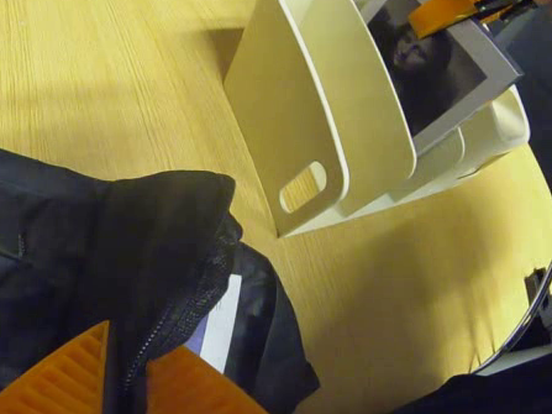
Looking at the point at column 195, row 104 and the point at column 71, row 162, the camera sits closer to the point at column 71, row 162.
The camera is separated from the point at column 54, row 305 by 28.5 cm.
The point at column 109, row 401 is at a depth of 8.9 cm.
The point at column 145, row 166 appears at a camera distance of 39.6 cm.
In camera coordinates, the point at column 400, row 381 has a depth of 44.5 cm.
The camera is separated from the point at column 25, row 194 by 29.9 cm.
